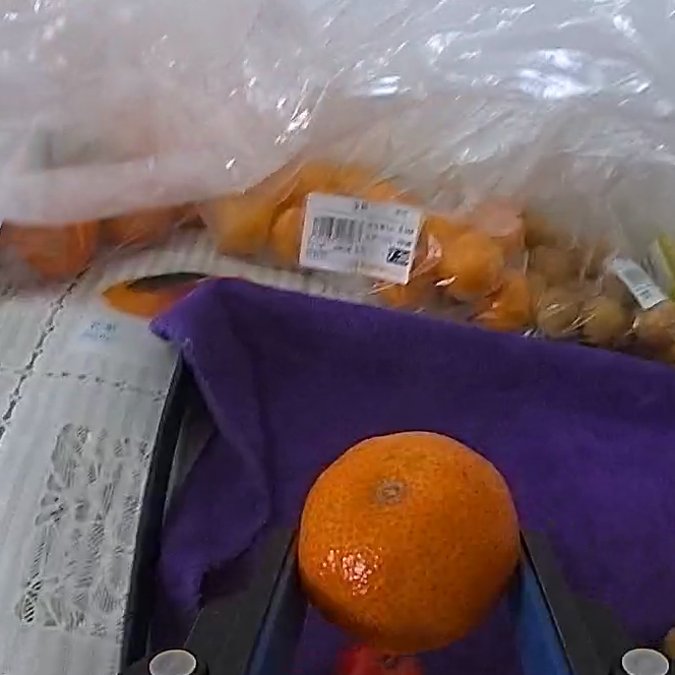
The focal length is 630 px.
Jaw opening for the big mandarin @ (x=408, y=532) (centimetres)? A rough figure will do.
4 centimetres.
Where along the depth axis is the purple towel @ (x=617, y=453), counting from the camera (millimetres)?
271 millimetres.
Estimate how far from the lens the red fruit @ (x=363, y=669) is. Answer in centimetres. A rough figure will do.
15 centimetres.
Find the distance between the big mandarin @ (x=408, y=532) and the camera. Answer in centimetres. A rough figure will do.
10 centimetres.
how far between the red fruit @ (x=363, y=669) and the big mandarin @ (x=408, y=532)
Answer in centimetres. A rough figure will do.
7 centimetres.
